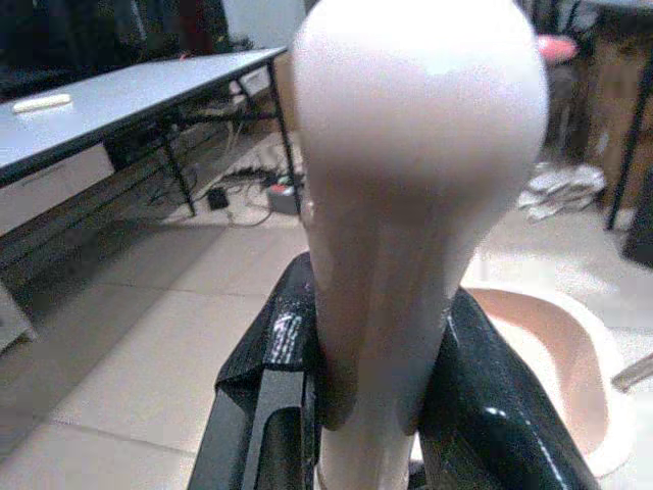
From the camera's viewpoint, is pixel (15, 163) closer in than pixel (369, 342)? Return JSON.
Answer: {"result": false}
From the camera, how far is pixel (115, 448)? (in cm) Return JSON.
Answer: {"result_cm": 84.5}
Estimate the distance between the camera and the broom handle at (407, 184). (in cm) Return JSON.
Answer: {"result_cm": 5.9}
